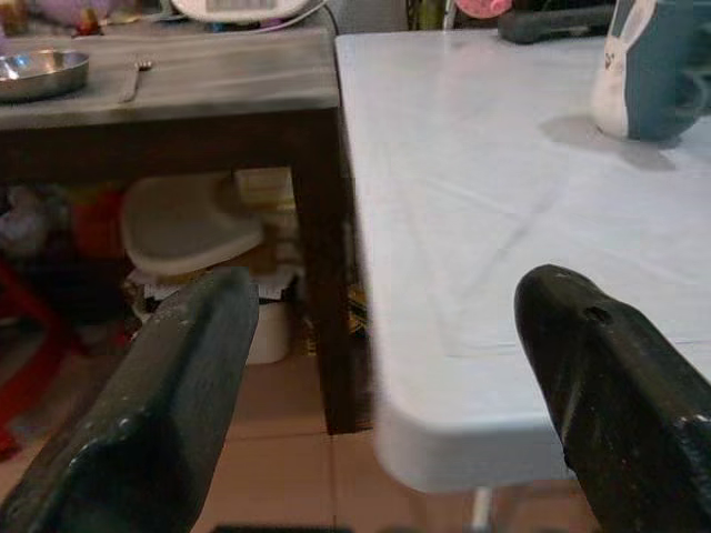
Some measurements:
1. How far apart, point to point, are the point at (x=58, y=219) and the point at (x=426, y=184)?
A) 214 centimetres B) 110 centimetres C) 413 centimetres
B) 110 centimetres
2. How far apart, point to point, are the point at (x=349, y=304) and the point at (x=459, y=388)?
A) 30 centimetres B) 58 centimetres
B) 58 centimetres
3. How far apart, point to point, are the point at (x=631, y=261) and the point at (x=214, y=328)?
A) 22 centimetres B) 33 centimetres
A) 22 centimetres
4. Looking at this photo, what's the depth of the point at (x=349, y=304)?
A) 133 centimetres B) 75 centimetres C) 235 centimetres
B) 75 centimetres
